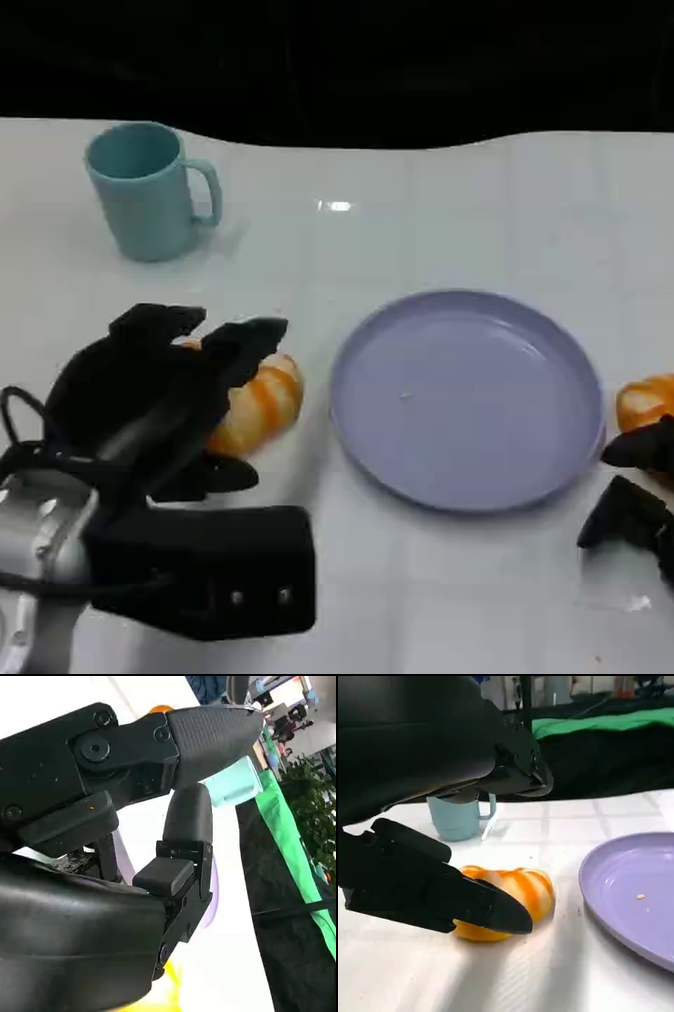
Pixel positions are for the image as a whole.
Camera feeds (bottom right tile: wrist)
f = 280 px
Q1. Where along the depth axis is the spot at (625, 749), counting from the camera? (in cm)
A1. 72.1 centimeters

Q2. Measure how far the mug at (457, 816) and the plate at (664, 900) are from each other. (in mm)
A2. 274 millimeters

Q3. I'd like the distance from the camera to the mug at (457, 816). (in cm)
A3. 39.7 centimeters

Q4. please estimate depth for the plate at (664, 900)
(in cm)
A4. 25.6 centimeters

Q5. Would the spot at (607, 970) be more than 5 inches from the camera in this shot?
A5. yes

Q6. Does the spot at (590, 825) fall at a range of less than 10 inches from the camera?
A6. no

